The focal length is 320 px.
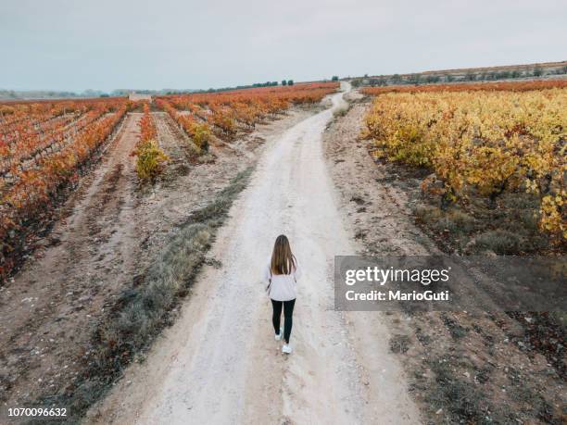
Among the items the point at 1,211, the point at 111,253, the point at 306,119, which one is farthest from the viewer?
the point at 306,119

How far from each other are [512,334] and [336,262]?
4528 mm

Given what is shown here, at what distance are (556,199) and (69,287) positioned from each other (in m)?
13.3

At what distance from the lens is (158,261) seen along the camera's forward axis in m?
9.95

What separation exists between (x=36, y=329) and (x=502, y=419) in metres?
9.94

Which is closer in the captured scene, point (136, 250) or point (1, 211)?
point (136, 250)

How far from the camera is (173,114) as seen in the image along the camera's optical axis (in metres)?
44.3

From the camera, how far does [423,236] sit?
35.3ft

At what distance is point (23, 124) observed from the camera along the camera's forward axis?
38406 mm

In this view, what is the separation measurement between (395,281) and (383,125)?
1379 centimetres

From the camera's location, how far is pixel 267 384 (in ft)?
18.9

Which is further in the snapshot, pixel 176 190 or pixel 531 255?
pixel 176 190

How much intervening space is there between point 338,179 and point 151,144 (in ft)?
35.3

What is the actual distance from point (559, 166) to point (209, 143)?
22.9 m

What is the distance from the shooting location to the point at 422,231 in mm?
11094

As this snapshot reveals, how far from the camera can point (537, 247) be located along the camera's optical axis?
31.1 ft

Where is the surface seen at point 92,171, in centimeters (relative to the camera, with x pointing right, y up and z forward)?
(-1251, 267, 2088)

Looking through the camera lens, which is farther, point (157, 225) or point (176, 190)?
point (176, 190)

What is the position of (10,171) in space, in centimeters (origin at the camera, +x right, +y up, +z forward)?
(-1693, 253, 1981)

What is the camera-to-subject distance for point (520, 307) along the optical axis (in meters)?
7.43

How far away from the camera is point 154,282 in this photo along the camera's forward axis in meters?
8.73

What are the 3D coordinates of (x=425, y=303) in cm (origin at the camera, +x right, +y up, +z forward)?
(352, -225, 790)

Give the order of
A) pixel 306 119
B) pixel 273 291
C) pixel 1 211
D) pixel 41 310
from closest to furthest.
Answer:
pixel 273 291 → pixel 41 310 → pixel 1 211 → pixel 306 119
